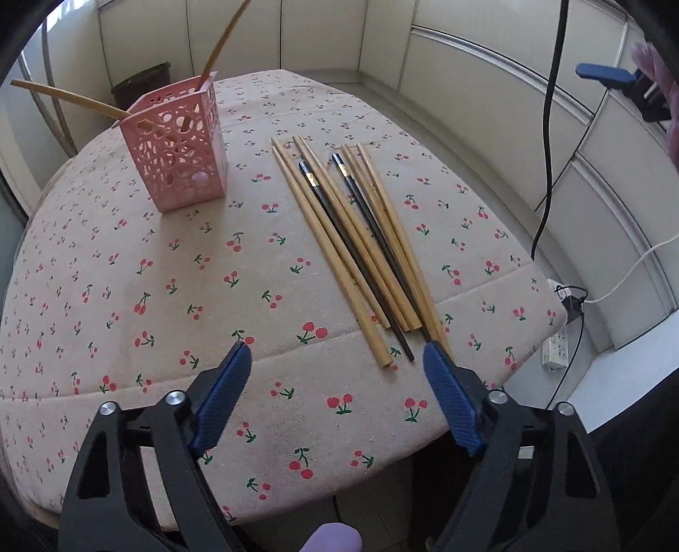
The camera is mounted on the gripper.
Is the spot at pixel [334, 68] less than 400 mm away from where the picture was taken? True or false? false
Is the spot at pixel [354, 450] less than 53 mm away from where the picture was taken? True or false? false
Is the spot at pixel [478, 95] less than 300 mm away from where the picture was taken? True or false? false
